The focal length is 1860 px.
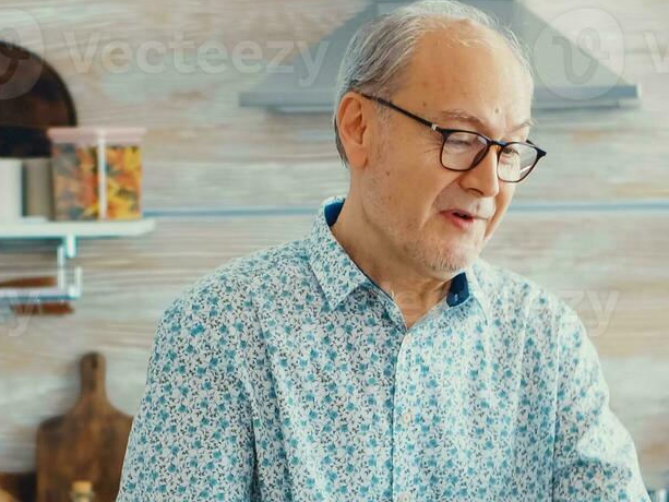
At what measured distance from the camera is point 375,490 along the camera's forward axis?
211cm

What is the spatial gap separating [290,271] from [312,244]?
47mm

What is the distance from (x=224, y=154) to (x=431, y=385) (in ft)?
5.40

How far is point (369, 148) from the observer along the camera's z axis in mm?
2117

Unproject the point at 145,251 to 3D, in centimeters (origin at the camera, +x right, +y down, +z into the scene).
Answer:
(-38, 0, 370)

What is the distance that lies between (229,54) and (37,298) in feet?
2.02

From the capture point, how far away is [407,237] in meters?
2.07

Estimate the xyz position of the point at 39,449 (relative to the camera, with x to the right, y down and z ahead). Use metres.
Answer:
(-0.58, 0.39, 3.65)

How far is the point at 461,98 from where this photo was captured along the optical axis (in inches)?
80.4

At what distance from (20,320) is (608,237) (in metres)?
1.18

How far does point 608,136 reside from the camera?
146 inches

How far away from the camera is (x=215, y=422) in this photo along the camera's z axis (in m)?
2.07

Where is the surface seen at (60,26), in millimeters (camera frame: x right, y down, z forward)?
(-549, -449, 3727)

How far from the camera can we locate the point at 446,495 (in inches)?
83.9

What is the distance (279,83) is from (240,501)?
1.56 m

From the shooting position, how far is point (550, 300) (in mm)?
2240

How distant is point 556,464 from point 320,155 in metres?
1.62

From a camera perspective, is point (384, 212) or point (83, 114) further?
point (83, 114)

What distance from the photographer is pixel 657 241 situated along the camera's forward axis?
3.70 metres

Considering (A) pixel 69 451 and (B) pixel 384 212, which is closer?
(B) pixel 384 212

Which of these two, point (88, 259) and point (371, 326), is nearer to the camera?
point (371, 326)
